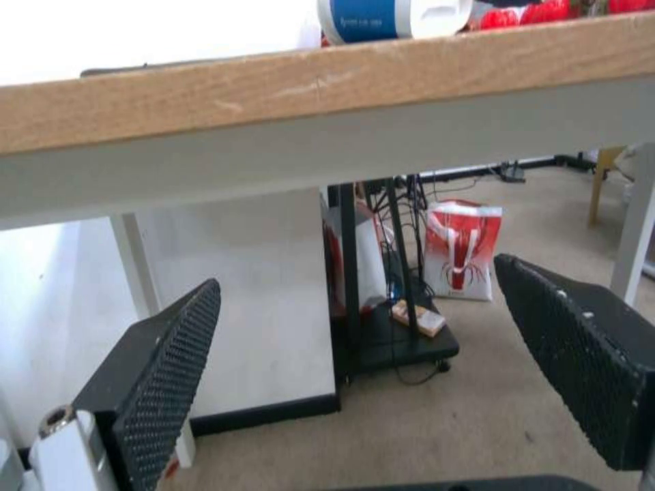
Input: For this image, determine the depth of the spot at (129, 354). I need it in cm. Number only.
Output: 8.0
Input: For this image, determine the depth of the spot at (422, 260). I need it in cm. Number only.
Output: 148.6
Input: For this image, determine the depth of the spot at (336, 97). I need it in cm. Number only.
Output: 14.8
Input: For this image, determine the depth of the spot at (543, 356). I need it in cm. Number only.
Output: 9.2
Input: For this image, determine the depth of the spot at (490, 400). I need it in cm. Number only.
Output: 98.2
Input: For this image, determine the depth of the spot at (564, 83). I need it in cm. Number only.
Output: 15.4
